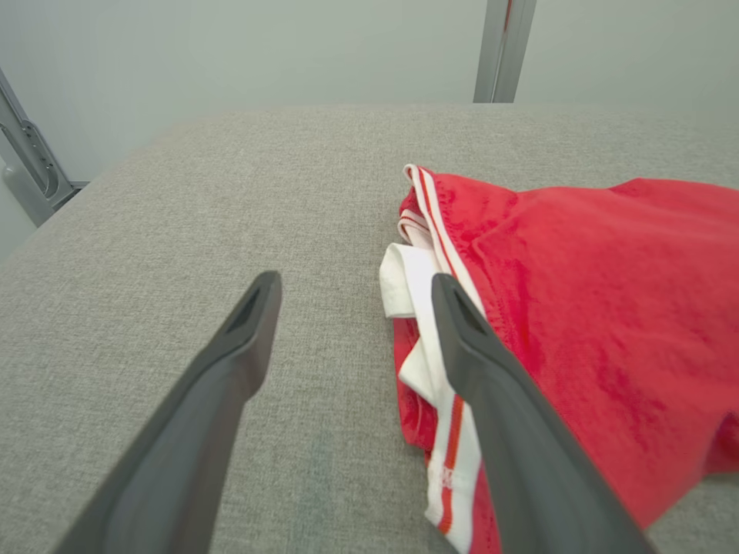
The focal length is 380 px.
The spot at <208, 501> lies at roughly 65 millimeters from the camera.
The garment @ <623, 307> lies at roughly 146 millimeters from the camera.
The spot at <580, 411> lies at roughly 132 millimeters from the camera.
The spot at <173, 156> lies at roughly 332 millimeters from the camera.
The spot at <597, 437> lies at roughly 128 millimeters from the camera.
